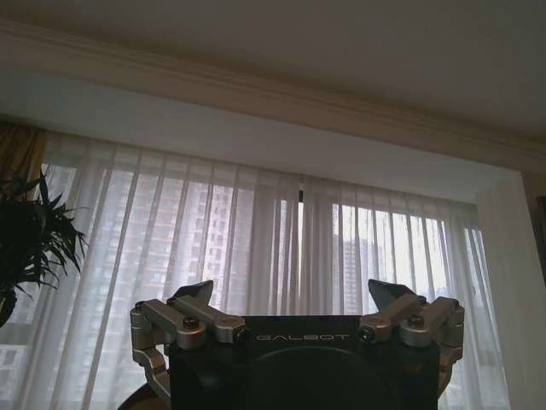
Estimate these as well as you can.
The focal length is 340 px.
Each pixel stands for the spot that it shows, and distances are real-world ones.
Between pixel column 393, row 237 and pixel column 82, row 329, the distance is 2.53 meters.
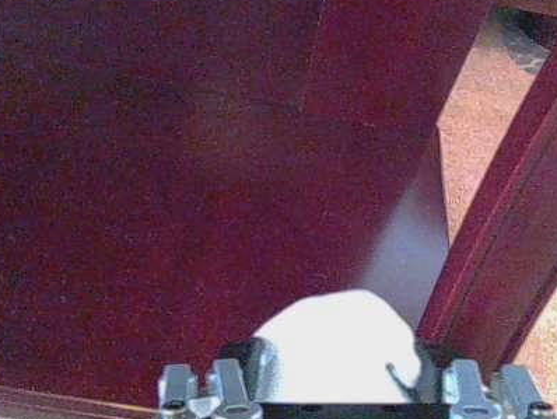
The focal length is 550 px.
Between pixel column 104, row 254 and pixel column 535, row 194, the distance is 0.42 meters.
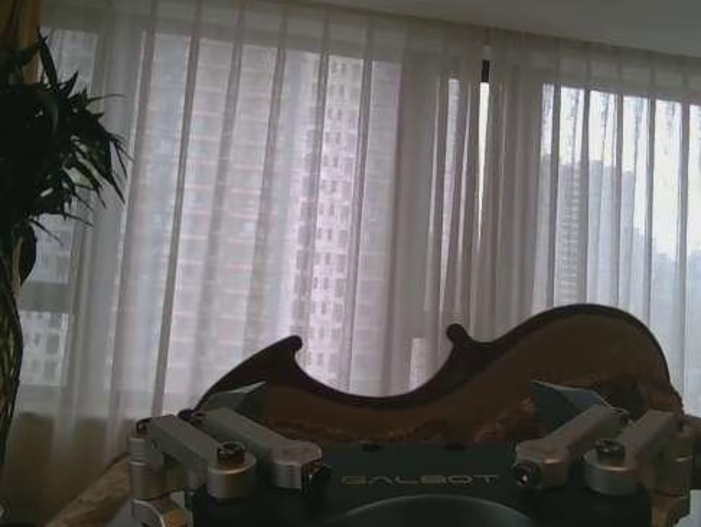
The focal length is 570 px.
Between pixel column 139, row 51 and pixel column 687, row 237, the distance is 2.72 meters.
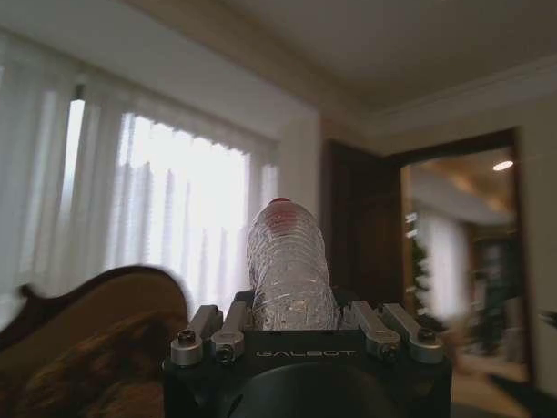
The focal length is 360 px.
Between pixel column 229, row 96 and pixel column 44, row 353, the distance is 1.83 meters.
